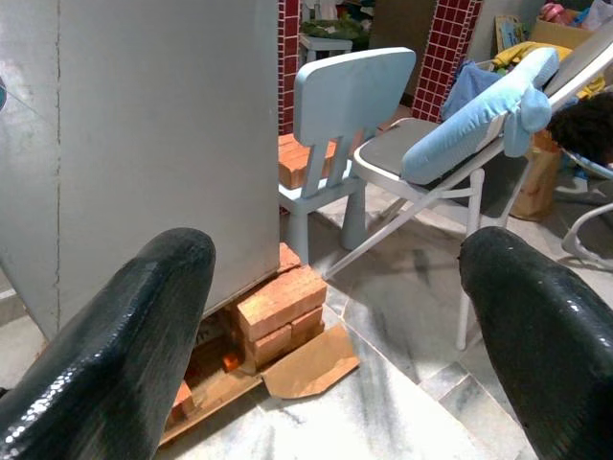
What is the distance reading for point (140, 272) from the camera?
7.0 cm

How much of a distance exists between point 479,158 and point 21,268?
0.76m

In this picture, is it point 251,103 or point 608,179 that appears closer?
point 251,103

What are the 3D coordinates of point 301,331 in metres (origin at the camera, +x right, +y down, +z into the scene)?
(-0.011, 0.253, 0.927)

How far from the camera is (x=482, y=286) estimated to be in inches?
3.56

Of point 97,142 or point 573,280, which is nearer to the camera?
point 573,280

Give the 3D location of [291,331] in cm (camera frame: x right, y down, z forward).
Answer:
(-3.3, 24.6, 90.1)

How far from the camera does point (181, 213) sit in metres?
0.64

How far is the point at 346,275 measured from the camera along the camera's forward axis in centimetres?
119.3

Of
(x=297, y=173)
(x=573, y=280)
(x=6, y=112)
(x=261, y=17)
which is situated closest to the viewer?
(x=573, y=280)

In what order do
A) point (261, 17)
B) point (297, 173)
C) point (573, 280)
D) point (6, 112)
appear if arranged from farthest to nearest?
point (297, 173) → point (261, 17) → point (6, 112) → point (573, 280)

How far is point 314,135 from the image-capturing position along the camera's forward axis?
87.9 centimetres

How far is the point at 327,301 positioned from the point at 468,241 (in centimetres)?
103.3

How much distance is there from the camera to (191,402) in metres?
0.82

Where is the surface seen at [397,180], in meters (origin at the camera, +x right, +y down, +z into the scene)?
(0.208, -0.103, 0.886)

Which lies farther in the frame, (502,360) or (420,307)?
(420,307)

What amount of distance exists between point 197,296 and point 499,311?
6.8 centimetres

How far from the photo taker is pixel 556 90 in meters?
0.65

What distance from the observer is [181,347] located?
0.08m

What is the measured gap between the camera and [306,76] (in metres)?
0.77

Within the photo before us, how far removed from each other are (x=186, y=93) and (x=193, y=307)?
1.723ft

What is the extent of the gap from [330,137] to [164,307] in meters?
0.89

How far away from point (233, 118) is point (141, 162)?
0.535 feet
